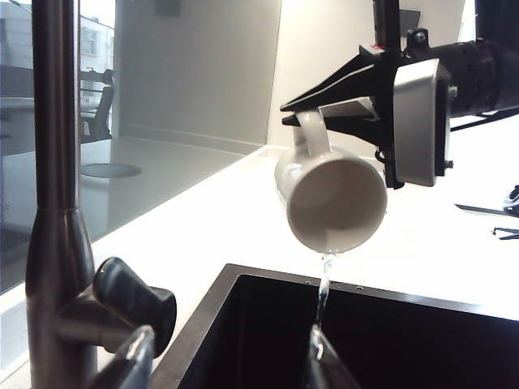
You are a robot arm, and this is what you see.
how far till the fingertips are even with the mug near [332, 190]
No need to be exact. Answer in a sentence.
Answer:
The remaining forward travel before the fingers are even with the mug near [332, 190] is 24 centimetres.
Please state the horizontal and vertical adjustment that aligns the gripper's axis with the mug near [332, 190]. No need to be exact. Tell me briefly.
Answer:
Go 7 centimetres right and 8 centimetres down.
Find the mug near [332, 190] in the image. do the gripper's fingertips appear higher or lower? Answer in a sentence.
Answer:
The gripper's fingertips are lower in the image.
